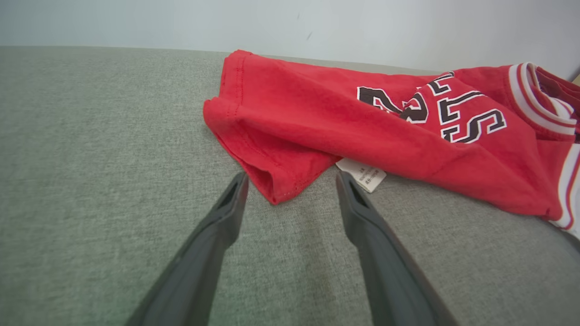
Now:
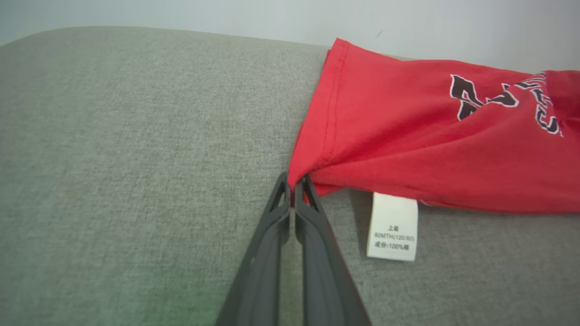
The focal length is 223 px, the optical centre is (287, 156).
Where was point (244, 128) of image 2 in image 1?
[71, 183]
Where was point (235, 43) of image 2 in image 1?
[116, 60]
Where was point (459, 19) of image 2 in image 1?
[384, 24]
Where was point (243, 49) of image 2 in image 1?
[122, 67]
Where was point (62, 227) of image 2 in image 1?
out of view
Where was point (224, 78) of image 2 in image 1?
[75, 110]
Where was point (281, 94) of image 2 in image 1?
[143, 127]
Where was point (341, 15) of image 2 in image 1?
[265, 22]
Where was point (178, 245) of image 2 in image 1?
out of view
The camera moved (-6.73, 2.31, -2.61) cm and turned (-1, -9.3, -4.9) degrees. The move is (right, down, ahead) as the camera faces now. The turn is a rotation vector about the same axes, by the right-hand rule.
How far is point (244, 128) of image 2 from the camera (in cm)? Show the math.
In image 1: (71, 183)
Lens distortion: too large to triangulate
Depth ≈ 15.9 cm
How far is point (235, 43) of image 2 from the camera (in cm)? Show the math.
In image 1: (116, 60)
Lens distortion: too large to triangulate
Depth ≈ 28.0 cm
